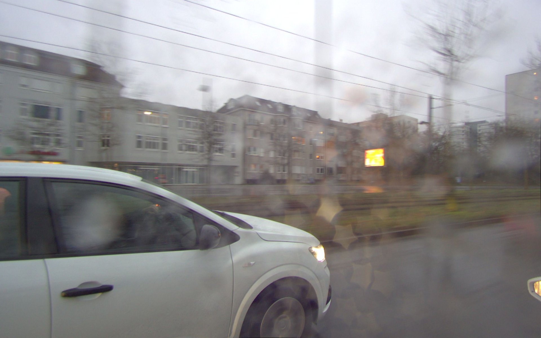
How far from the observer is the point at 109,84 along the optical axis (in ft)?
15.2

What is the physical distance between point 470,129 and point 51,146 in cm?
4797

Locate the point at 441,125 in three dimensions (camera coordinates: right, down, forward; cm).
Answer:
(593, -154, 975)

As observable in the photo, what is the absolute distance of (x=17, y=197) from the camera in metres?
1.51

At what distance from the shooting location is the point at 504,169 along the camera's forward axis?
59161 mm

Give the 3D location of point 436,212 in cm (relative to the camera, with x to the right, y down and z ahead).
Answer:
(524, 128, 891)

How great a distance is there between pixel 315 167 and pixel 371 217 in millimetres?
52739

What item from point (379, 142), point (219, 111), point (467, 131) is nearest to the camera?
point (467, 131)

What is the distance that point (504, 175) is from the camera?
5376 centimetres

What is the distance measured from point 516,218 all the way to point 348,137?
3252 cm

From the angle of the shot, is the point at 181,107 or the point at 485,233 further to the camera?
the point at 181,107

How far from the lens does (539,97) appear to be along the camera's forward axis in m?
14.3

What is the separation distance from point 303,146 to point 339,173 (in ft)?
42.6

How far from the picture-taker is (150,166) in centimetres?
3803

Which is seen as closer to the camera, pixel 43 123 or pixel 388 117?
pixel 388 117

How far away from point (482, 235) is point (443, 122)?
434 cm

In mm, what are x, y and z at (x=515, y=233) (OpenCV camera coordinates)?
(6145, 1507, 7012)

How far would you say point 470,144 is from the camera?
26872 millimetres

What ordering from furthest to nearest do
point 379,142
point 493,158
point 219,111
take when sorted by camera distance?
1. point 493,158
2. point 379,142
3. point 219,111

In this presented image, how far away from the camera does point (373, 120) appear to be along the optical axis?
60.6 metres

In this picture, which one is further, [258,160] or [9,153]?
[258,160]

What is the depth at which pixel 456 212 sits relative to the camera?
8625 mm

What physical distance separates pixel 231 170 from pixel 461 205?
38569 mm
